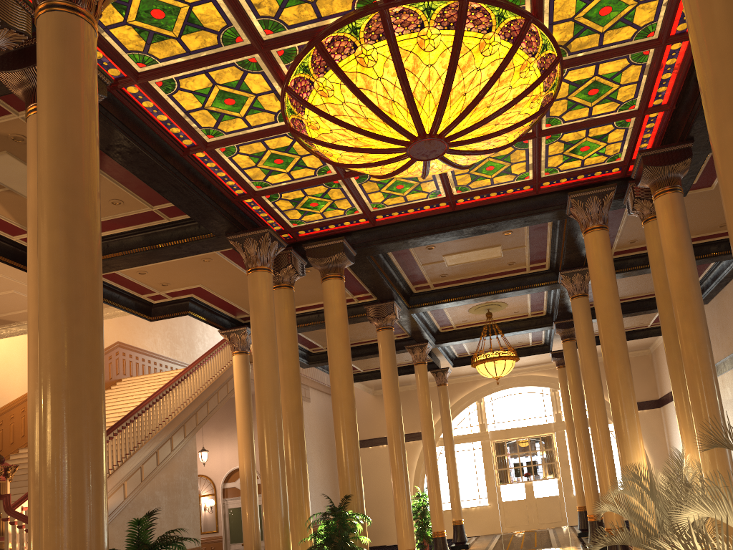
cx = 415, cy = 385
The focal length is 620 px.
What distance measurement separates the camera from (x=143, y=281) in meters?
11.0

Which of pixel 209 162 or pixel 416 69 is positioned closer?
pixel 416 69

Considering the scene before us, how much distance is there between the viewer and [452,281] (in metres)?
13.0

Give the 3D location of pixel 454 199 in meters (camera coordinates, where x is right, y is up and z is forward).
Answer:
(0.53, 2.72, 9.09)

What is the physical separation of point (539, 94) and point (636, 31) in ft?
3.40

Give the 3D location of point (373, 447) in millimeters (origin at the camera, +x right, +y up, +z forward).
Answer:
(-1710, -2563, 25738)

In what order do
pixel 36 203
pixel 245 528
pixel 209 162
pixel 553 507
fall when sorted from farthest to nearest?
pixel 553 507, pixel 245 528, pixel 209 162, pixel 36 203

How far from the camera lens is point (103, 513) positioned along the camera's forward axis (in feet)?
11.9

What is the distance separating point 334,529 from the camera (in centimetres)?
830

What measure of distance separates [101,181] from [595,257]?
257 inches

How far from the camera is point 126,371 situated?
18.8m

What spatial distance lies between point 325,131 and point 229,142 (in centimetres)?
128

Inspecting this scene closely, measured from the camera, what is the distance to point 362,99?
5922 mm

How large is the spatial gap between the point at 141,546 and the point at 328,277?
5.92 m

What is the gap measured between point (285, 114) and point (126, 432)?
323 inches

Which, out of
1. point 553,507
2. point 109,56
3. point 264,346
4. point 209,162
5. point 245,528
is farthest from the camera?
point 553,507

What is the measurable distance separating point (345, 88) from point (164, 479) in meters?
10.3

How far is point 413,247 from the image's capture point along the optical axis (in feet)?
33.0

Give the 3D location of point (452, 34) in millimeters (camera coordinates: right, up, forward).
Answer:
(284, 3085, 5469)

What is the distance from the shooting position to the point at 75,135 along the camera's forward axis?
3884 millimetres

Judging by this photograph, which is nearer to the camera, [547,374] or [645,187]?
[645,187]

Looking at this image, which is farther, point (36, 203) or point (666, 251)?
point (666, 251)

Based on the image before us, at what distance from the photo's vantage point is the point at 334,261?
372 inches
